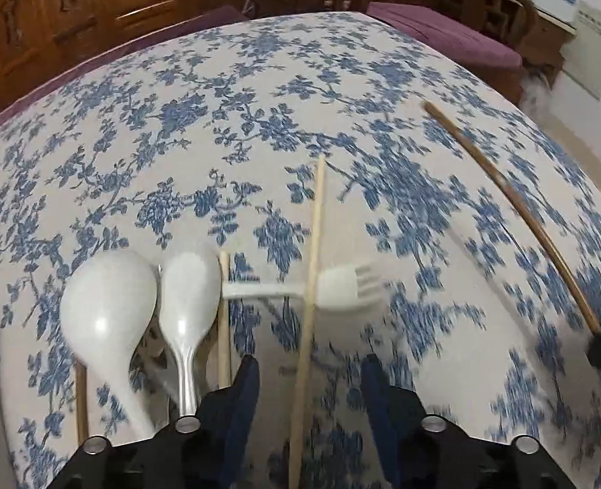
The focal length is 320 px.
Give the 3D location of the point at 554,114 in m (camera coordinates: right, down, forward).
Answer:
(1.263, -0.712, 1.155)

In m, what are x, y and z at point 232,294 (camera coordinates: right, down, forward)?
(-0.035, 0.025, 0.162)

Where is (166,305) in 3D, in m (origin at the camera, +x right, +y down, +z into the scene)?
(-0.060, 0.026, 0.134)

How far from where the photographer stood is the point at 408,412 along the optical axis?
0.258ft

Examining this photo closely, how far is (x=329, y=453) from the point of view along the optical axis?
12.0 centimetres

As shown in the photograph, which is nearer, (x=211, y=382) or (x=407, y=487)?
(x=407, y=487)

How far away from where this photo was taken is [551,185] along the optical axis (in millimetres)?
228

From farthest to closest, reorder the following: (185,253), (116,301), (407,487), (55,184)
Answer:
(55,184) → (185,253) → (116,301) → (407,487)

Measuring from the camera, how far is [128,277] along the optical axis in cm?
12.9

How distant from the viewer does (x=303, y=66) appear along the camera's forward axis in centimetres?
32.5

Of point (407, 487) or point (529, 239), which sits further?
point (529, 239)

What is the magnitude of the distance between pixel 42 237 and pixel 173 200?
0.394ft

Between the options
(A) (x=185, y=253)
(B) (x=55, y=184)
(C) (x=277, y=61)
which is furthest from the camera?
(C) (x=277, y=61)

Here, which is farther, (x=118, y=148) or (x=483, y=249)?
(x=118, y=148)

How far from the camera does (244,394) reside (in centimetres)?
9.2

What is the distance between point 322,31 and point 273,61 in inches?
5.77

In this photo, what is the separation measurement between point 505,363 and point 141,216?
0.241 metres

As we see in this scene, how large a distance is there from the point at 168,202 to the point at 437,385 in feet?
0.645

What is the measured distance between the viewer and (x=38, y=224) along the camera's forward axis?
0.659ft

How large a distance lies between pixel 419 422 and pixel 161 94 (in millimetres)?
361

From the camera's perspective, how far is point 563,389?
12.8cm

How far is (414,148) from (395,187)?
54 mm

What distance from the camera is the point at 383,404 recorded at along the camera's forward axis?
8.4cm
